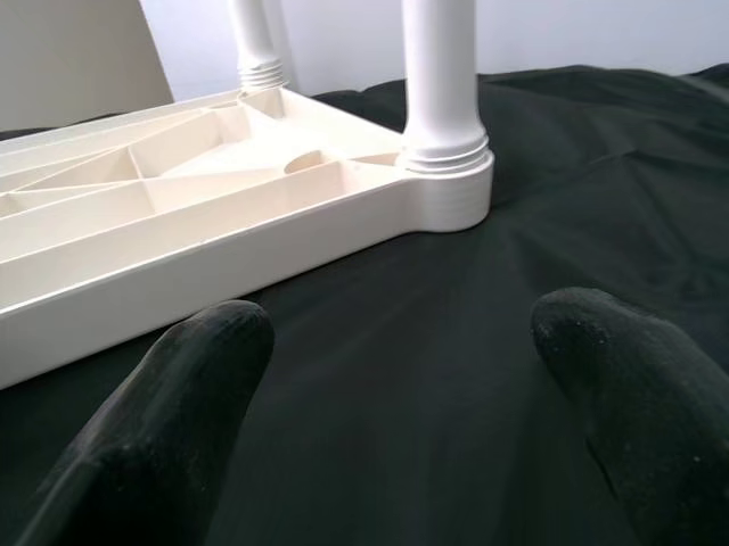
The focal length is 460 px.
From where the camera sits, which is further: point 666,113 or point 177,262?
point 666,113

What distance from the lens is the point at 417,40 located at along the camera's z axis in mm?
208

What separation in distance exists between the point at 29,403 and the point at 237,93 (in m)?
0.34

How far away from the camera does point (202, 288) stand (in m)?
0.21

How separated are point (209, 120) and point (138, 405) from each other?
1.251ft

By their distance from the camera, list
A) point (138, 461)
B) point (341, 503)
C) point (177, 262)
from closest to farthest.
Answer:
point (138, 461) → point (341, 503) → point (177, 262)

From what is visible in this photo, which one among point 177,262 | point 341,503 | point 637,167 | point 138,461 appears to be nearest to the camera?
point 138,461

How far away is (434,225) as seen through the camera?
0.24 m

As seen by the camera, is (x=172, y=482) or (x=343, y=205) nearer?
(x=172, y=482)

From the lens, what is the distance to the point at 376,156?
0.27 meters

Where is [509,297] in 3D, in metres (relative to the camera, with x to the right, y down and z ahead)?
(0.063, 0.014, 0.198)

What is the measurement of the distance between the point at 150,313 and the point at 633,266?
0.22 m

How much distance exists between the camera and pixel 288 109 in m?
0.43

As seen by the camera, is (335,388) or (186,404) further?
(335,388)

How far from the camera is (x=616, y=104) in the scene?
1.290 ft

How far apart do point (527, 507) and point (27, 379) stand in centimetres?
19.9

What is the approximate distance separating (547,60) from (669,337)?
0.47 m

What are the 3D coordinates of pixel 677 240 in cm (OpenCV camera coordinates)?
(14.9, -1.1, 21.9)

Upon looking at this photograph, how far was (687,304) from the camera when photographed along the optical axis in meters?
0.18

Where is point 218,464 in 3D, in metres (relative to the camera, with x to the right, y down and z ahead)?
(-0.024, 0.033, 0.075)

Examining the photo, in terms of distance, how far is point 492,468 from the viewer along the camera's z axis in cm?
13.6

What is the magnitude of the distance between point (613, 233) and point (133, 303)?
22.7 cm

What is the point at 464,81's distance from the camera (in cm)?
21.6
